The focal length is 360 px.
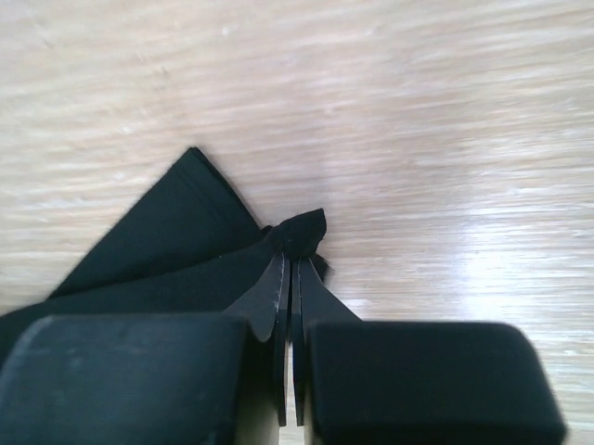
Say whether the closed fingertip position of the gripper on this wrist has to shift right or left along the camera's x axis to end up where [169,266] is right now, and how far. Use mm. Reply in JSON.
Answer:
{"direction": "left", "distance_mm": 91}

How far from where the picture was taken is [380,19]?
0.768 ft

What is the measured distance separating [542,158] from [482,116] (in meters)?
0.04

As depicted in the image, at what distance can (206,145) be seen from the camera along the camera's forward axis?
0.26 metres

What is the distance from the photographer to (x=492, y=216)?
0.22 meters

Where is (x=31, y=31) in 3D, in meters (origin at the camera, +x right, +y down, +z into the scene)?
(-0.220, -0.157, 0.296)

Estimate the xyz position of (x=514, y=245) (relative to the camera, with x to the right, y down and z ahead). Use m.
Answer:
(0.132, 0.014, 0.219)

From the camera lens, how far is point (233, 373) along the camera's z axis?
37mm

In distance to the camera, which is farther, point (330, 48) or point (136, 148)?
point (136, 148)

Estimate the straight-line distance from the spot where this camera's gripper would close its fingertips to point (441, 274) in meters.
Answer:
0.12

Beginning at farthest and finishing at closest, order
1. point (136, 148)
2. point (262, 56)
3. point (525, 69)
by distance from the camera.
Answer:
point (136, 148), point (262, 56), point (525, 69)

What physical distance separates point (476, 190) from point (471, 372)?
0.22 metres

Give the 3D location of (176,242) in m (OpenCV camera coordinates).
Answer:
(-0.087, 0.015, 0.261)

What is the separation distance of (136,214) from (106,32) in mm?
145

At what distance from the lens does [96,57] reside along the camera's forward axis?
282 millimetres

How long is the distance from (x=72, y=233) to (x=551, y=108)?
0.35m

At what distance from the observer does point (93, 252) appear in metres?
0.28

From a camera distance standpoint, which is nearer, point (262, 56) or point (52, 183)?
point (262, 56)

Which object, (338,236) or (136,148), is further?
(136,148)

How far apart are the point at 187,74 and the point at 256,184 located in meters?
0.10

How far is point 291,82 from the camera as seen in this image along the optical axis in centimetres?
24.8

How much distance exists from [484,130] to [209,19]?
204 mm

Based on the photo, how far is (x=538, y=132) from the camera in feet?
0.70

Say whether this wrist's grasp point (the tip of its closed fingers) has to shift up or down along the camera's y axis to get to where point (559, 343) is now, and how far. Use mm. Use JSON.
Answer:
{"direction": "down", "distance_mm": 55}

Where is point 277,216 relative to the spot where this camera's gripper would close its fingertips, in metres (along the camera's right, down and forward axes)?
(-0.012, -0.022, 0.103)

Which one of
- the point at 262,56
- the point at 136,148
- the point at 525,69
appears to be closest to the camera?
the point at 525,69

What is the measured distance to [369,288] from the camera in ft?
0.79
